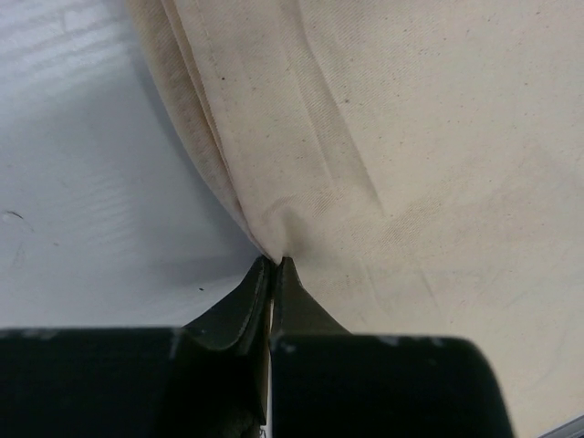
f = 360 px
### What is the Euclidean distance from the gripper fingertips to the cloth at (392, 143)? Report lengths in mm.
66

